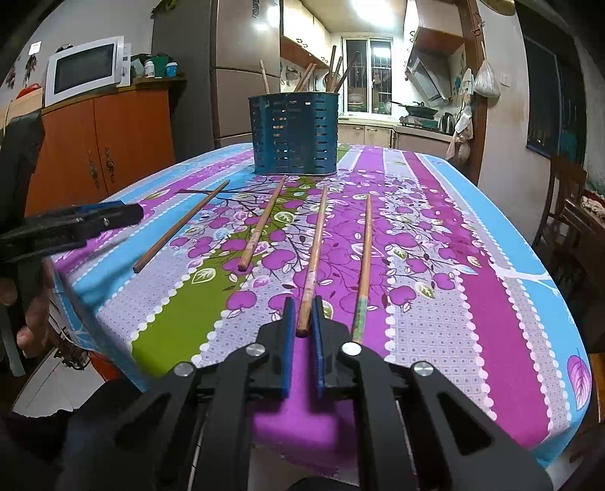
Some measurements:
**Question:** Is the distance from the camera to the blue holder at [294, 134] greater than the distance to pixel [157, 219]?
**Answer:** yep

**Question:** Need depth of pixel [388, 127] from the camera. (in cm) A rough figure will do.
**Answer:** about 262 centimetres

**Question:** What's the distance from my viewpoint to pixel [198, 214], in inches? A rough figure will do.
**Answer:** about 10 inches

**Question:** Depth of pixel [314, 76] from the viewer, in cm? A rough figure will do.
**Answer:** about 284 centimetres

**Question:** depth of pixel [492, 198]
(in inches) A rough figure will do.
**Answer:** about 45 inches

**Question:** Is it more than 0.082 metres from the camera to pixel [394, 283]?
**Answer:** yep

